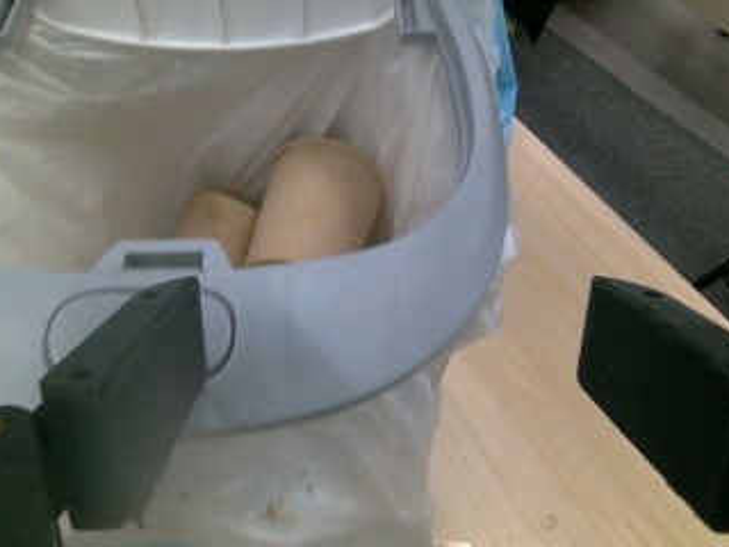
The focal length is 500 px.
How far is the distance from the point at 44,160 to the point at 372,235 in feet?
0.575

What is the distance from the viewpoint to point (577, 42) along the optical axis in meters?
1.612

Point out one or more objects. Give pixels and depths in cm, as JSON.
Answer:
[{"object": "white liner bag", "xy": [37, 185], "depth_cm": 19.6}]

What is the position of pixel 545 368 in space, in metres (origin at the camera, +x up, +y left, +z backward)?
(-0.071, -0.135, -0.374)

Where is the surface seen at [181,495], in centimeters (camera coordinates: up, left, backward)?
(-6.0, 5.0, -13.2)

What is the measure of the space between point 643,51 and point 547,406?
167.1 cm

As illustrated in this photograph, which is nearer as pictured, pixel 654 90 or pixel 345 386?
pixel 345 386

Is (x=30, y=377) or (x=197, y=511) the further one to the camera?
(x=197, y=511)

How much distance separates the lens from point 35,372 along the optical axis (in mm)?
103

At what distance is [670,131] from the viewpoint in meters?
1.426

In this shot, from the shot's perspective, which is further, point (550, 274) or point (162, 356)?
point (550, 274)

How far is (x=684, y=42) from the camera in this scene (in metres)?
1.643

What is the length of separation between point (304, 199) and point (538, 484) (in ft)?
0.794

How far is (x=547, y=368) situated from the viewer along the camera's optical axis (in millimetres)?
374

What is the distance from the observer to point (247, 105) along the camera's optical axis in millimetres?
259

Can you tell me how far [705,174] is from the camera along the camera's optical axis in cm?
134.6

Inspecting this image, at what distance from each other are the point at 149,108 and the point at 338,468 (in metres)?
0.196

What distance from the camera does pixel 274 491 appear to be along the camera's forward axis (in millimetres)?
128
